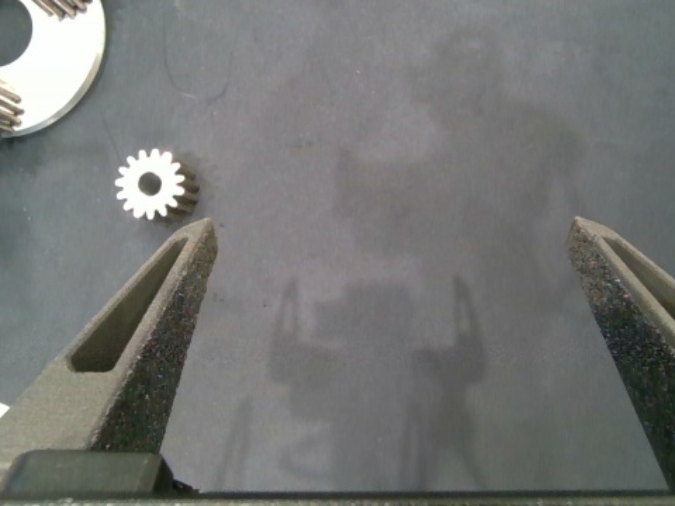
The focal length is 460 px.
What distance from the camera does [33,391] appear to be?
74 mm

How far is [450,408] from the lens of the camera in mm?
281

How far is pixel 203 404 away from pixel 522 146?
260 millimetres

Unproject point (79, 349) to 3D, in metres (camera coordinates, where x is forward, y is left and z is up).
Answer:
(0.085, 0.047, -0.018)

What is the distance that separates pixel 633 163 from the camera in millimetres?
282

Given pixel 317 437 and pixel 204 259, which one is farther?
pixel 317 437

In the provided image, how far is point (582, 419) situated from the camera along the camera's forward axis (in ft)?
0.902

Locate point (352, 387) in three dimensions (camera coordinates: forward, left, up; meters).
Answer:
(0.285, -0.009, -0.084)

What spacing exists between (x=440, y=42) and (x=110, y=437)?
296mm

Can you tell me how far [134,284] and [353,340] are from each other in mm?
200

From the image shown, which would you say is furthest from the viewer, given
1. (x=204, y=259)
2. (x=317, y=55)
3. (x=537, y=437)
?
(x=317, y=55)

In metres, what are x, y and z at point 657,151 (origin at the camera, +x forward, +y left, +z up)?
(0.281, -0.202, 0.064)

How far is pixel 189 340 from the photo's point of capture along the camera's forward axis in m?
0.112

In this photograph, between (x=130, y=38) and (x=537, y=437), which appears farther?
(x=130, y=38)

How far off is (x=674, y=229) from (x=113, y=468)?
1.071 ft

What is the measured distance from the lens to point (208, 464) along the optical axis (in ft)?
0.944

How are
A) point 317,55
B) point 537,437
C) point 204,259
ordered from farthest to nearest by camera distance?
point 317,55, point 537,437, point 204,259

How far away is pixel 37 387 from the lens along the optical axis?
2.94 inches

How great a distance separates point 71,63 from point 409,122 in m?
0.225

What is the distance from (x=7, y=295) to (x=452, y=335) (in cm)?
28.9

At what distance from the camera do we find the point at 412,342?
28.4cm

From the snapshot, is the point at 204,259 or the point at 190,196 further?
the point at 190,196

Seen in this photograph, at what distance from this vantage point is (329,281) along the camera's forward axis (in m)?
0.290
